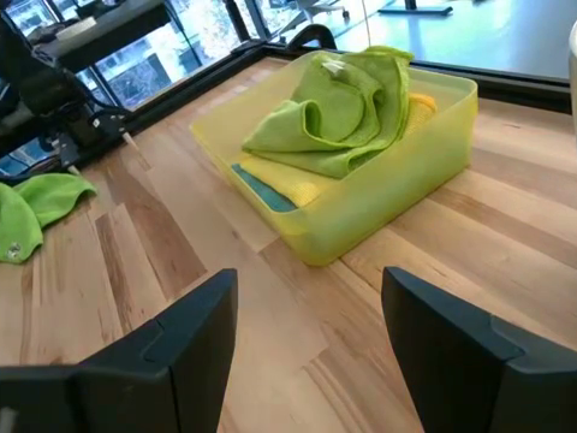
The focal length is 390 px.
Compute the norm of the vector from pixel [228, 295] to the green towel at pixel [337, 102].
31.2cm
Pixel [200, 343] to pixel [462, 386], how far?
4.7cm
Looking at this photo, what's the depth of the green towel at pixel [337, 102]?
36.9cm
